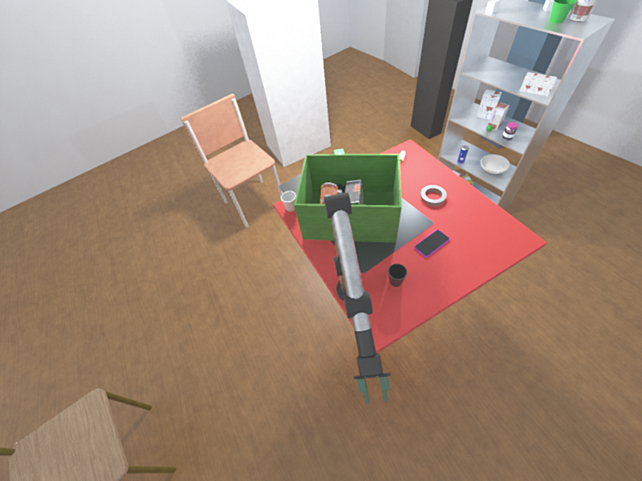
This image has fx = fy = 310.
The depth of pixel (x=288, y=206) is 144 centimetres.
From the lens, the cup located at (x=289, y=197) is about 147 centimetres away.
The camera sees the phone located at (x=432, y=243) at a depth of 128 centimetres.
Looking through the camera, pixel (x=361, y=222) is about 123 centimetres away.
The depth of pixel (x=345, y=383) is 183 centimetres.
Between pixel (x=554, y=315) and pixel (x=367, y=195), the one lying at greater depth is pixel (x=554, y=315).
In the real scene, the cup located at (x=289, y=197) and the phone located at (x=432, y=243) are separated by 67 centimetres, point to point.
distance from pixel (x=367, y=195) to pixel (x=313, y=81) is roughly 158 centimetres
